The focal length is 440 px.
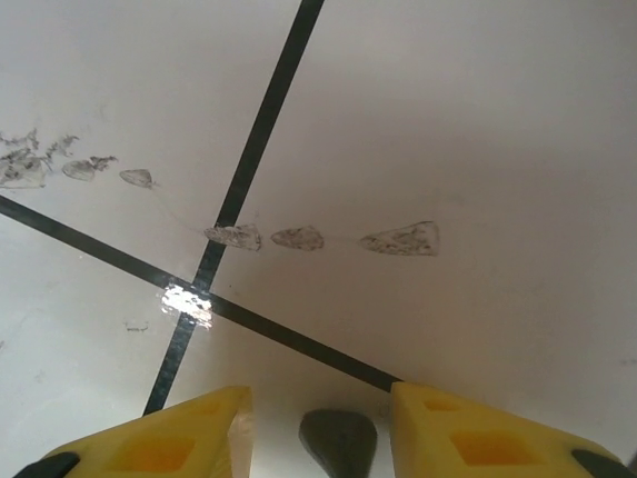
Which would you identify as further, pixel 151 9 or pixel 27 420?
pixel 27 420

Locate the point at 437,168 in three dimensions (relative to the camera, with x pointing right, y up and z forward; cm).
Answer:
(2.3, 1.3, 8.4)

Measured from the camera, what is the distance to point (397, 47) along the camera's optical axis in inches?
3.17

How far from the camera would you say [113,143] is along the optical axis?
9.0 cm

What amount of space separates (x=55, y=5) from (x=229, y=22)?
3.6cm

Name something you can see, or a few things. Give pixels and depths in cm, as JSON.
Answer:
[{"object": "dark earbud", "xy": [339, 446], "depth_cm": 9.1}]

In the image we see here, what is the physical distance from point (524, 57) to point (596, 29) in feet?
0.041

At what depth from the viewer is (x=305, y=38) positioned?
82mm

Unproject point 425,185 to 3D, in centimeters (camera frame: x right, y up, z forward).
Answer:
(2.0, 1.0, 8.5)

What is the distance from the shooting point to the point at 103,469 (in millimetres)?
59

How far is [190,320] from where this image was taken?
96 mm

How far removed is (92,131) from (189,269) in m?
0.035

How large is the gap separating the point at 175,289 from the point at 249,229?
22mm

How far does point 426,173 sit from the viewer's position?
0.277ft

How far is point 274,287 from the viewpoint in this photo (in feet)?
0.302

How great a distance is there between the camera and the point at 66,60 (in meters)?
0.087

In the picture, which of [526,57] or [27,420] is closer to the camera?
[526,57]
